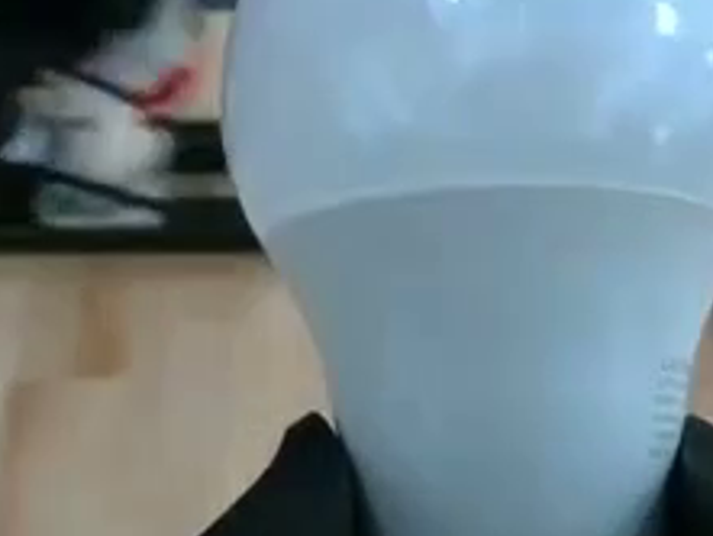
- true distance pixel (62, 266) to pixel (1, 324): 3.9 centimeters
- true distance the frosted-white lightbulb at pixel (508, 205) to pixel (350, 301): 1.7 centimeters
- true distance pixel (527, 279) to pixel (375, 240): 1.3 centimeters
